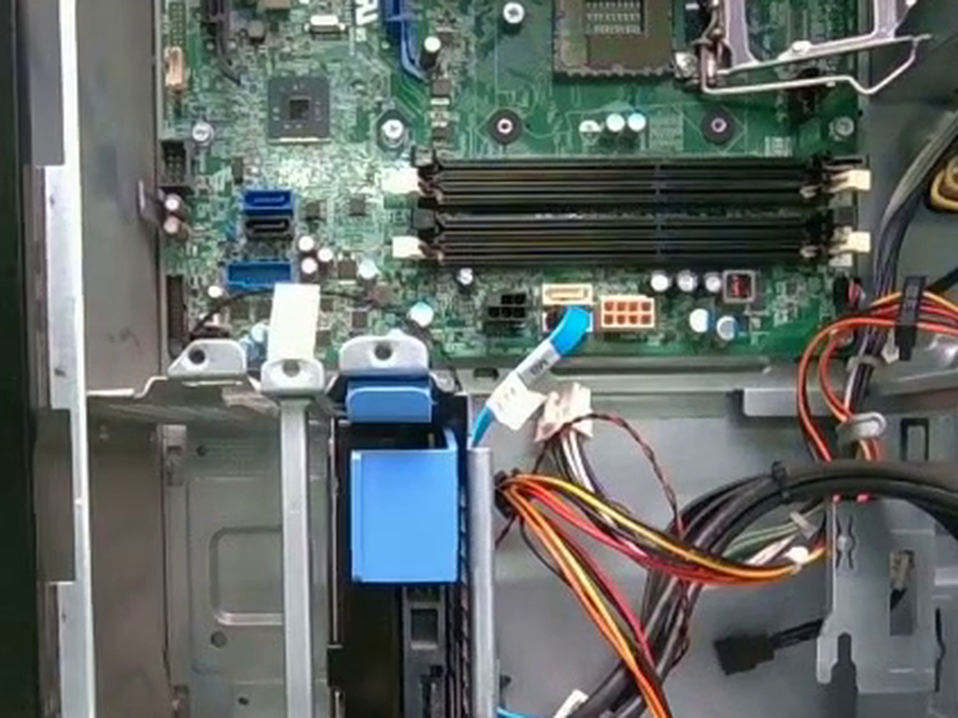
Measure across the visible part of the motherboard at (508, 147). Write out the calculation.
Physical size ≈ 24.6 cm
Endpoints: (162, 147), (859, 147)
Apparent size = 859 - 162 = 697 px
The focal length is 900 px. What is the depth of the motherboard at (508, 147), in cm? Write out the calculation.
Distance from the camera = focal length × physical size / apparent size = 900 × 24.6 / 697 = 31.8 cm
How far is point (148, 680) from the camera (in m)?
0.298
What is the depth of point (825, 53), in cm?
29.6
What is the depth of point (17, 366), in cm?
16.0
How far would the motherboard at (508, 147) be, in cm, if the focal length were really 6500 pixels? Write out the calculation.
Distance from the camera = focal length × physical size / apparent size = 6500 × 24.6 / 697 = 229.4 cm
